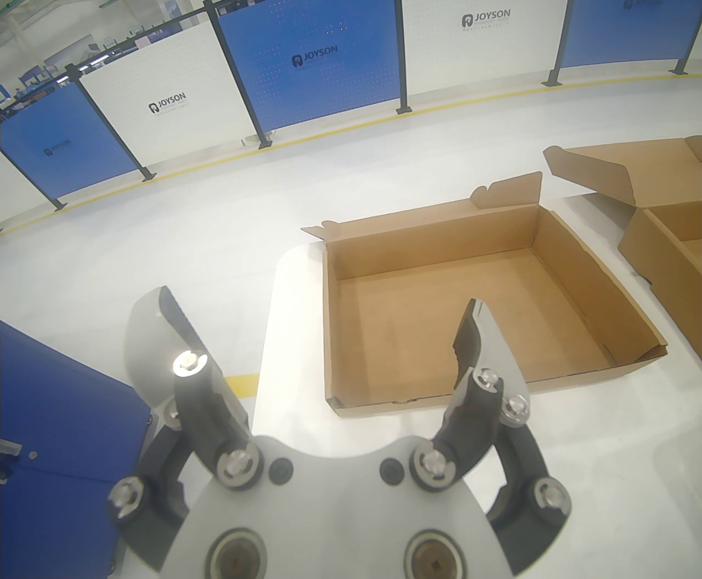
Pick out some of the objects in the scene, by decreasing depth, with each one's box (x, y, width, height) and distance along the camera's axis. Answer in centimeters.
- white partition panel: [82, 22, 173, 144], 234.9 cm
- blue partition panel: [220, 0, 180, 130], 221.7 cm
- white partition panel: [403, 0, 164, 94], 213.4 cm
- open cardboard box: [304, 173, 362, 242], 39.0 cm

